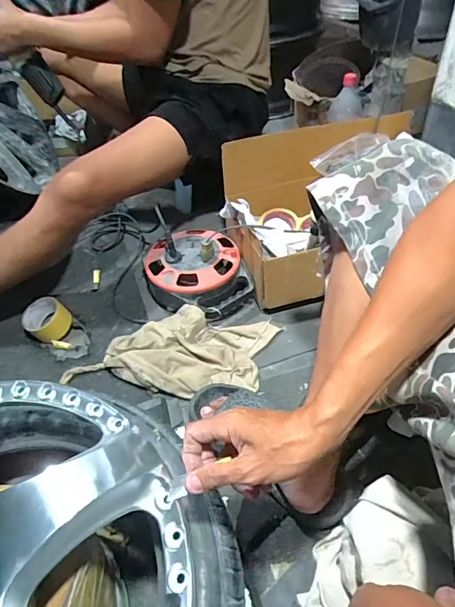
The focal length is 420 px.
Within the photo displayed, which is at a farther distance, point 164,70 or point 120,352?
point 164,70

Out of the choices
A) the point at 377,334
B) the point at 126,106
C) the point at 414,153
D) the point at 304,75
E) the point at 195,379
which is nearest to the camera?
the point at 377,334

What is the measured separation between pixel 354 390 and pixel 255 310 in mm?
549

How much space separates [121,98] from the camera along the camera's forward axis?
112.9 cm

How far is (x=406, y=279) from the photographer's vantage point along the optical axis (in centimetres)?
35.5

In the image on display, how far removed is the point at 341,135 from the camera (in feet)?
3.195

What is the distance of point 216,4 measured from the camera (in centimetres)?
84.6

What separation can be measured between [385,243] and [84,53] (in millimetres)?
812

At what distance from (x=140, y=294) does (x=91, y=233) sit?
28.1cm

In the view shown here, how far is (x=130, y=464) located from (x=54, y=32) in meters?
0.871

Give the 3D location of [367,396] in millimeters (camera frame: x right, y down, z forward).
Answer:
(124, 82, 366)

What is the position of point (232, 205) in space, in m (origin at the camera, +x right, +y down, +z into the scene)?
(0.010, -0.198, 0.838)

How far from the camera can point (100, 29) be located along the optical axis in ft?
2.805

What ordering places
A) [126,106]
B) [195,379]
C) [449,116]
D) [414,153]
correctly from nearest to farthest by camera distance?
[414,153] → [195,379] → [449,116] → [126,106]

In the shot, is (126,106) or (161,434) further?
(126,106)

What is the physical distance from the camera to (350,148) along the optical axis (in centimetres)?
93.1

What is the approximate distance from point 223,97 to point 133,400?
662 mm

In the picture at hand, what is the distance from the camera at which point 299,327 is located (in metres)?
0.860

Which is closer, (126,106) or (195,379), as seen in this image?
(195,379)

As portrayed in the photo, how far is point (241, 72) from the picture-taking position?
89.4cm

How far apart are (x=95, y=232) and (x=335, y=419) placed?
0.934m

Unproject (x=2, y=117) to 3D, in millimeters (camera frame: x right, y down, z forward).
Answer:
(-547, -454, 1015)

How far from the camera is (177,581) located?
1.161ft
